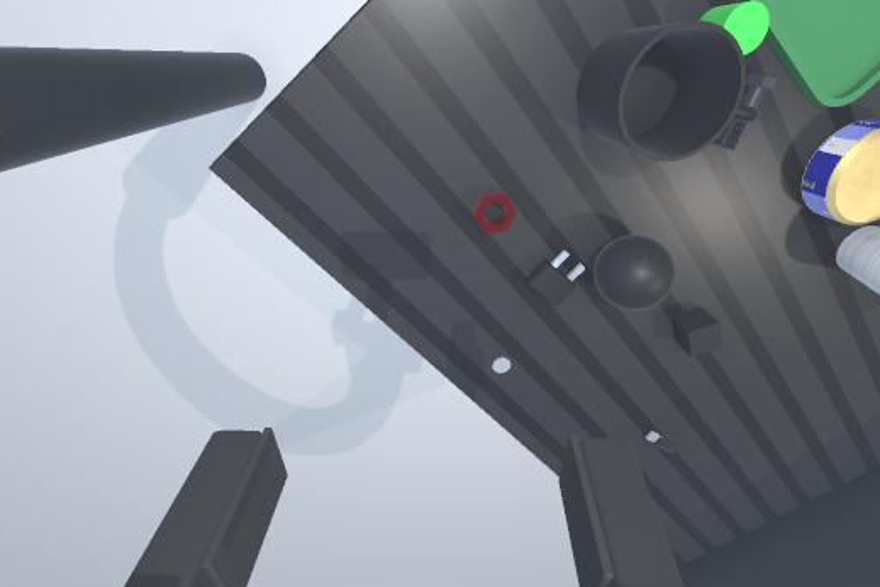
| the mug seen at 665,89 side relative to gripper (left/right) | right |
| side offset from the gripper to the cylinder seen at 741,22 (meters; count right as positive) | 0.203 |
| the plug seen at 553,279 lateral side relative to the gripper | right |
| the nut seen at 501,219 sideways correction (meters; use signs: + is right) | 0.045 |
| jaw tip to the ball seen at 634,272 distance (meters) | 0.286 |
